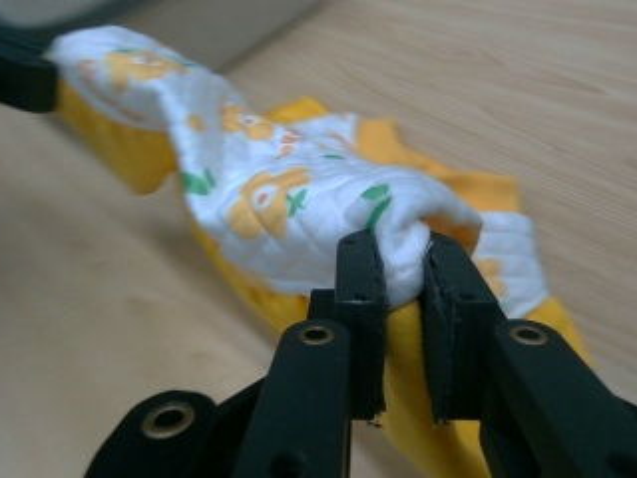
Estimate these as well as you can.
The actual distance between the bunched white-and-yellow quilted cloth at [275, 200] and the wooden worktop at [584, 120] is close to 23 centimetres.
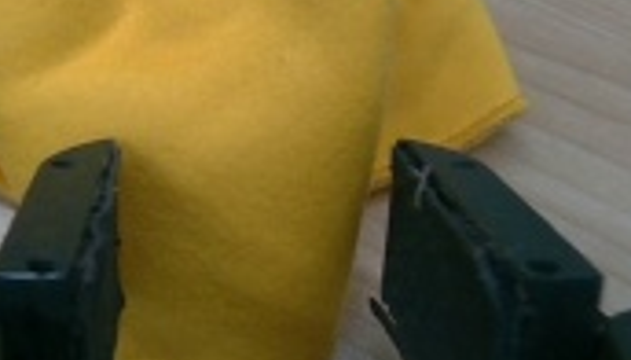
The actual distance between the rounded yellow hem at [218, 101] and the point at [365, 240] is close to 4 centimetres.
